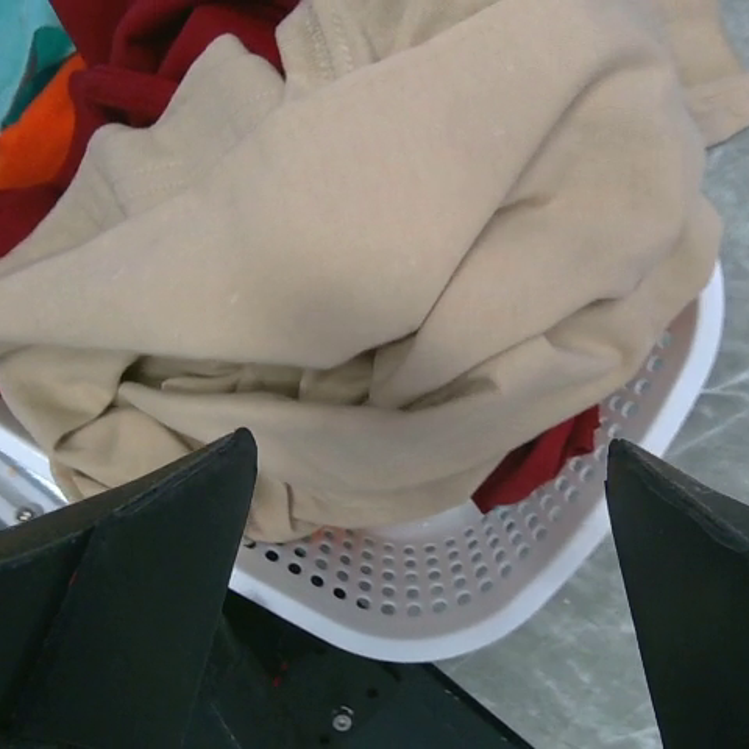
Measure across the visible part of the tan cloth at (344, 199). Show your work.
True size ≈ 16.3 cm
Endpoints: (224, 37), (523, 441)
Size in pixels = √((523 − 224)² + (441 − 37)²) = 503 px
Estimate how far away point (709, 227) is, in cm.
23.3
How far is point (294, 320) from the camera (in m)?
0.18
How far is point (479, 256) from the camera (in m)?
0.18
